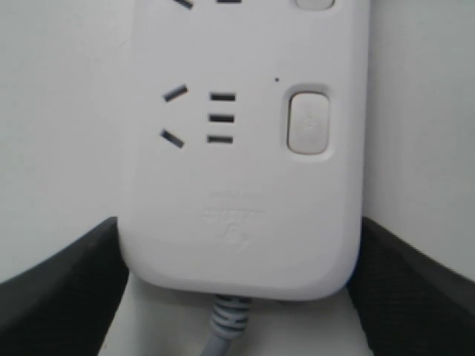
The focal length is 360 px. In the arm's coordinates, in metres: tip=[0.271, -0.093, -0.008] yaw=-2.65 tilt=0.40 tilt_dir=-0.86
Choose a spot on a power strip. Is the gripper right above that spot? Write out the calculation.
Power strip: at (245, 186)
Where the gripper would land: (241, 258)
Gap right in the image ≈ 0.003 m
Gap up in the image ≈ 0.025 m
Image right, in the arm's axes = (cos(yaw), sin(yaw)) = (cos(-2.65), sin(-2.65)) = (-0.882, -0.472)
Image up, in the arm's axes = (-sin(yaw), cos(yaw)) = (0.472, -0.882)
Move = gap right * image right + gap up * image up = 0.003 * (-0.882, -0.472) + 0.025 * (0.472, -0.882) = (0.009, -0.023) m
New position = tip + move = (0.271, -0.093) + (0.009, -0.023) = (0.280, -0.116) m
Length of the move = sqrt(0.009^2 + (-0.023)^2) = 0.025 m
Lined up (within 0.02 m)? 0.025 >= 0.02, so no
